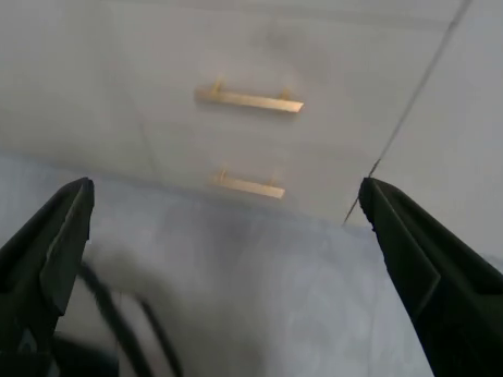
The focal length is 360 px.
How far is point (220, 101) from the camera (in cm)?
56.3
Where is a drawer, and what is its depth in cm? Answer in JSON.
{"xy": [348, 67], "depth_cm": 44.6}
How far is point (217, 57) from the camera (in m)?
0.49
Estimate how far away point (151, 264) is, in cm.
78.7
